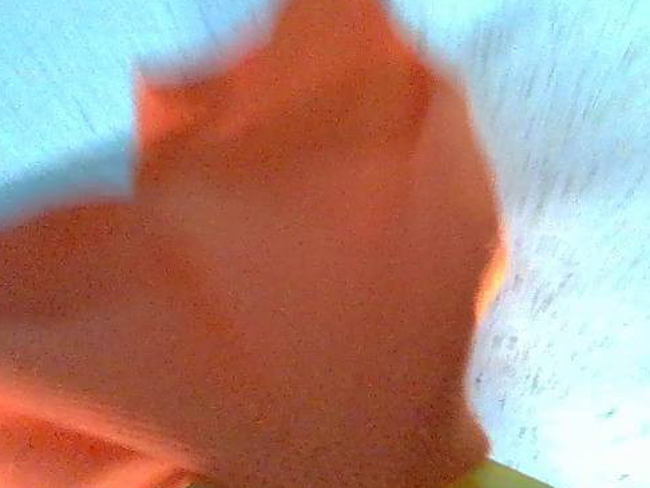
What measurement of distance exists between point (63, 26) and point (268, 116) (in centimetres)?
16.6

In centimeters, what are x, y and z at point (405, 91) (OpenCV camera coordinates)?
(3.8, -7.1, 24.2)

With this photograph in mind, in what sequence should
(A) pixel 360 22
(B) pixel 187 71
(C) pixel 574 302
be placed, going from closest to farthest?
(C) pixel 574 302 < (A) pixel 360 22 < (B) pixel 187 71

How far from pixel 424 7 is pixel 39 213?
251 millimetres

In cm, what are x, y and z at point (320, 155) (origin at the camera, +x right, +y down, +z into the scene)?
(-0.2, -4.3, 25.6)

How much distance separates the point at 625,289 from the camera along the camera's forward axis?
0.197 metres

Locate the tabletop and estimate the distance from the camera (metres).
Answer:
(649, 261), 0.195 metres

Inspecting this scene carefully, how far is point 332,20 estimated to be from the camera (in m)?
0.262

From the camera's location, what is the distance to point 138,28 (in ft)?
1.025

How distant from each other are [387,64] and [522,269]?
0.114m

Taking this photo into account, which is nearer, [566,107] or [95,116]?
[566,107]

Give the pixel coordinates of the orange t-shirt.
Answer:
(317, 328)

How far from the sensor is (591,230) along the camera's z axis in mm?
204

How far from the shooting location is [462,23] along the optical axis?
236 mm

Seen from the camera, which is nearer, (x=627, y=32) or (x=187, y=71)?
(x=627, y=32)

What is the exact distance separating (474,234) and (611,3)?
0.371ft

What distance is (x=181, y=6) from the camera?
0.302 m

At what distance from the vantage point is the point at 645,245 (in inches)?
7.71

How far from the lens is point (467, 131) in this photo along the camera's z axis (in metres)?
0.229
